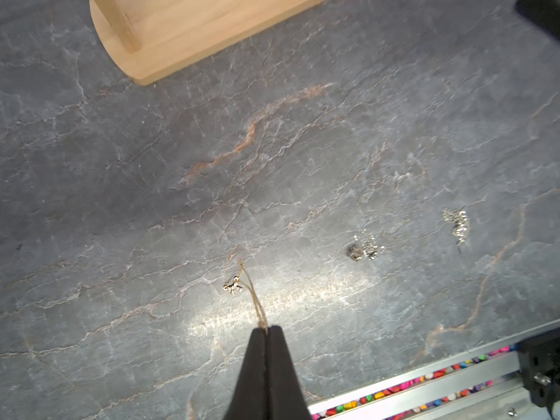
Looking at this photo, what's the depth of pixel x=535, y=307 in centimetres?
30 centimeters or so.
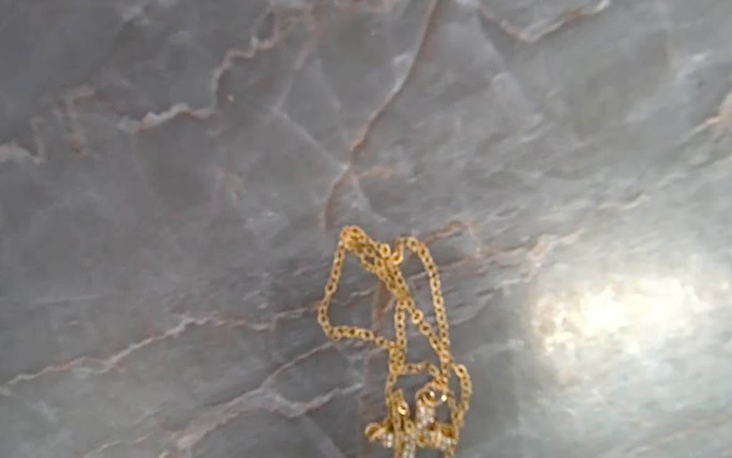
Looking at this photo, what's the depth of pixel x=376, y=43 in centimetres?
8 centimeters or so.
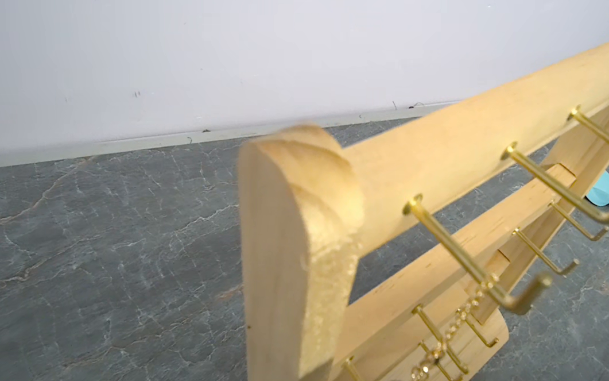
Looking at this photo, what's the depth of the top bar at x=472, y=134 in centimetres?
9 centimeters or so.
